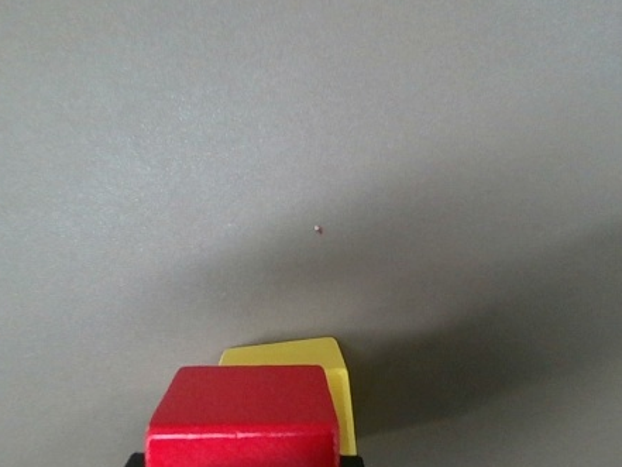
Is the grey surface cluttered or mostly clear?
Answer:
Mostly clear
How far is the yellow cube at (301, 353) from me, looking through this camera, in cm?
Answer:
21.5 cm.
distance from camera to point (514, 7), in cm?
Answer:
22.2 cm.
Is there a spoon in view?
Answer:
No, there is no spoon in view.
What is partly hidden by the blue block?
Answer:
The block in front is red, not blue, and it partly hides a yellow one.
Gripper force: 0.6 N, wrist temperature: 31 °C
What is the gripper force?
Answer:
0.6 N
